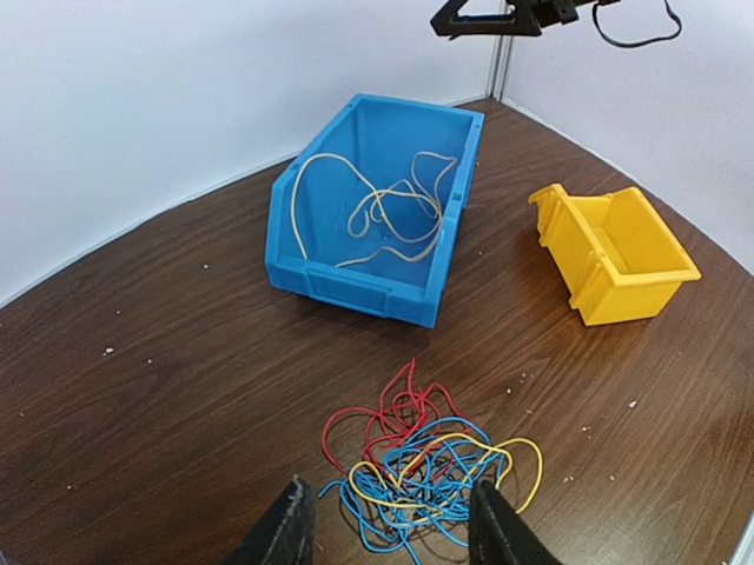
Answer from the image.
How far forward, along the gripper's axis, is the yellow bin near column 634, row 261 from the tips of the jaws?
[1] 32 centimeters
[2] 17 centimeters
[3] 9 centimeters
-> 1
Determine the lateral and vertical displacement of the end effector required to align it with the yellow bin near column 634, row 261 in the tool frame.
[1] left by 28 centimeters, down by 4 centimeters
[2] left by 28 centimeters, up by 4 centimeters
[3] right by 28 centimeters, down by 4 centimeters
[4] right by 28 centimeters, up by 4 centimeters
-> 3
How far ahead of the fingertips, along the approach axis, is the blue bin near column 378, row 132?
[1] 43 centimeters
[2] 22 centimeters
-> 1
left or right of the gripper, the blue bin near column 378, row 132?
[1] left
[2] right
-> 1
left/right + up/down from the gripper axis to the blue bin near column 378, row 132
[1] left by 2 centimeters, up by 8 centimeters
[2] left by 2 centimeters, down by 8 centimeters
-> 1
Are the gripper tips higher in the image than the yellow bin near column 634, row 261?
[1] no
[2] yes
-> 1
